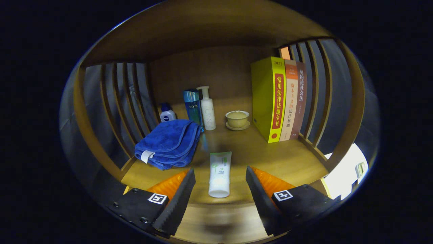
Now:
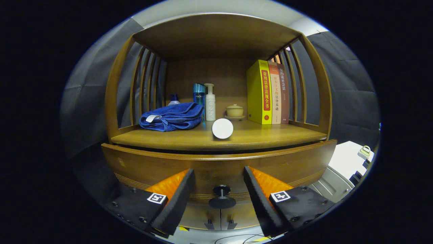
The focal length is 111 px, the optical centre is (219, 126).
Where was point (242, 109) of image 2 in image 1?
[245, 119]
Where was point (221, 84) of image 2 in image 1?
[218, 83]
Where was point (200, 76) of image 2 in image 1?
[191, 75]
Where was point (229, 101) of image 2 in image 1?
[230, 104]
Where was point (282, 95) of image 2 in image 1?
[297, 108]
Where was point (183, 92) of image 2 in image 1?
[174, 96]
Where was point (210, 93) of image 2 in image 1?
[206, 97]
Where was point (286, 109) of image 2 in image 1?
[298, 124]
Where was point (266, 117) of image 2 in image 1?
[274, 135]
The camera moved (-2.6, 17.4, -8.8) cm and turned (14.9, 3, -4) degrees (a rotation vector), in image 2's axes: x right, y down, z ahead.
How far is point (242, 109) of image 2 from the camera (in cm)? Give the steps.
In image 1: (245, 119)
Lens distortion: small
With the camera's turn undone = (245, 119) rotated by (-14.9, -3, 4) degrees = (239, 150)
Disparity in y = 150 - 109 = 41 px
Pixels from centre = 150 - 126 = 24 px
Depth = (focal length * move down - pixels from centre * move ahead) / disparity = (111 * 17.4 - 24 * (-8.8)) / 41 = (1931.4 - (-211.2)) / 41 = 2142.6 / 41 = 52.3 cm
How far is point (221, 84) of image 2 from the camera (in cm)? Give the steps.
In image 1: (218, 83)
Lens distortion: too large to triangulate
Estimated depth ≈ 56.6 cm
